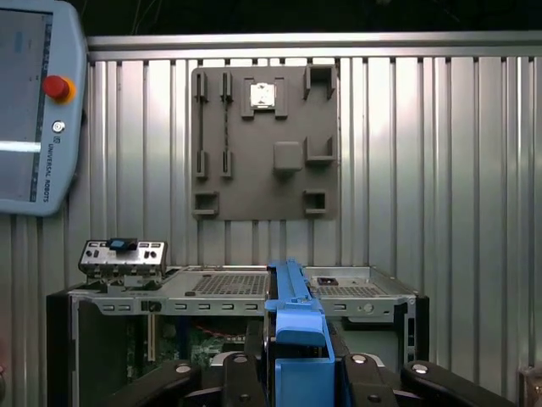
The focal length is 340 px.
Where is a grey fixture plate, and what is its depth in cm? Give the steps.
Location: (263, 144)
Edges: (263, 66), (265, 219)
Apparent span = sqrt((265 - 263)^2 + (219 - 66)^2) = 153 px
Actual span ≈ 21.8 cm
Distance = focal length * actual span / apparent span = 340 * 21.8 / 153 = 48.4 cm
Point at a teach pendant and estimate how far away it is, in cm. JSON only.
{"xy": [34, 111], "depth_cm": 45.5}
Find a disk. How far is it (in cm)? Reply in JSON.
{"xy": [292, 297], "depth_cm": 15.7}
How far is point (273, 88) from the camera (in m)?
0.465
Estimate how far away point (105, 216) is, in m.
0.488
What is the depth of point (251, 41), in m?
0.482
